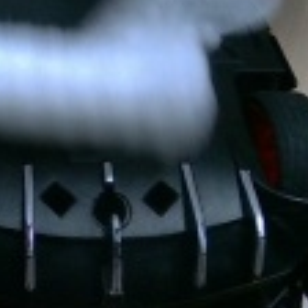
Estimate how far the black toy car located at [97, 284] lies from point [103, 70] in the physical scene.

Roughly 2.6 centimetres.

Quick one: depth of the black toy car located at [97, 284]?

Somewhere near 7.3 centimetres.

Need depth of point [50, 212] from the camera.

About 7.3 centimetres.

Report the depth value at point [103, 70].

Looks like 7.3 centimetres.

What depth does the camera see point [75, 95] at?

It's 7.2 centimetres away.

What depth does the camera see point [215, 144] at?

About 8.1 centimetres from the camera.

